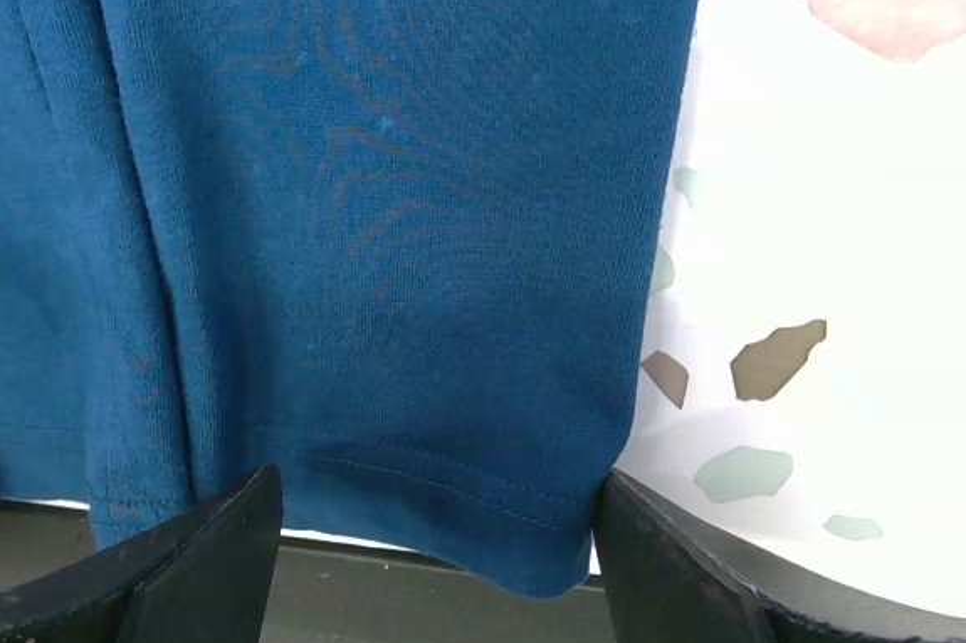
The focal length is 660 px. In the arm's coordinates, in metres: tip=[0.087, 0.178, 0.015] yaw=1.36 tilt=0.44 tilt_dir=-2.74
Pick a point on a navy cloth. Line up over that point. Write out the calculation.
Navy cloth: pixel (330, 237)
Spot straight below the gripper: (438, 480)
Gap right in the picture ≈ -0.023 m
Gap up in the picture ≈ 0.054 m
Picture right, in the arm's axes = (cos(yaw), sin(yaw)) = (cos(1.36), sin(1.36)) = (0.209, 0.978)
Picture up, in the arm's axes = (-sin(yaw), cos(yaw)) = (-0.978, 0.209)
Move = gap right × picture right + gap up × picture up = -0.023 × (0.209, 0.978) + 0.054 × (-0.978, 0.209) = (-0.058, -0.011) m
Target = tip + move = (0.087, 0.178) + (-0.058, -0.011) = (0.029, 0.167) m
Length of the move = √((-0.058)² + (-0.011)²) = 0.059 m
Already lined up (within 0.02 m)? 0.059 ≥ 0.02, so no
